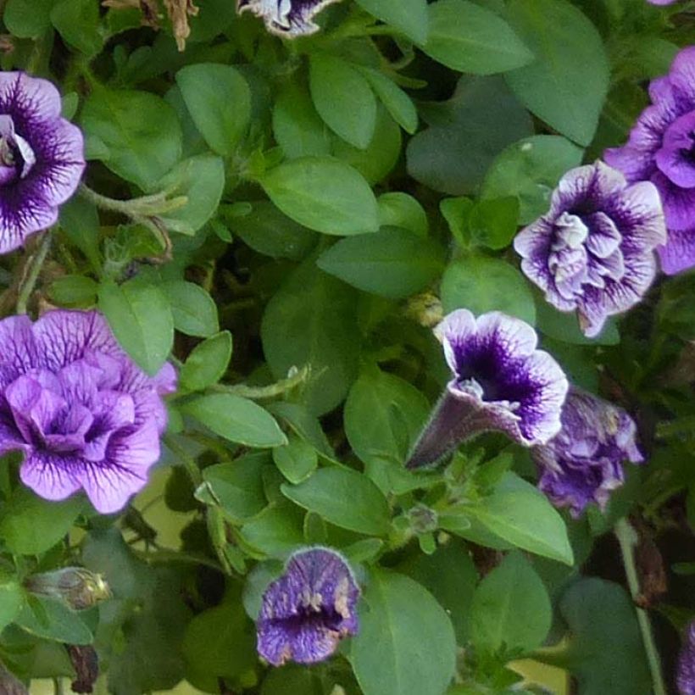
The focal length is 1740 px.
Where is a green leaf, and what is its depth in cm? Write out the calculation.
Pixel: (314, 335)
Edges: (302, 265), (327, 411)
Span in the image = sqrt((327 - 302)^2 + (411 - 265)^2) = 148 px
Real span: about 5.2 cm
Distance from the camera = focal length * real span / span in the image = 1740 * 5.2 / 148 = 61.1 cm
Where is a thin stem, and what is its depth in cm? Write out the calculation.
Pixel: (33, 273)
Edges: (17, 313), (50, 230)
Span in the image = sqrt((50 - 17)^2 + (313 - 230)^2) = 89 px
Real span: about 2.8 cm
Distance from the camera = focal length * real span / span in the image = 1740 * 2.8 / 89 = 54.7 cm
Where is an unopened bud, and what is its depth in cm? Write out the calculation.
Pixel: (70, 586)
Edges: (25, 581), (110, 592)
Span in the image = sqrt((110 - 25)^2 + (592 - 581)^2) = 86 px
Real span: about 2.7 cm
Distance from the camera = focal length * real span / span in the image = 1740 * 2.7 / 86 = 54.6 cm
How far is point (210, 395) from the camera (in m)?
0.568
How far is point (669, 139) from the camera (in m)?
0.590
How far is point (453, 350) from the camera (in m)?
0.541
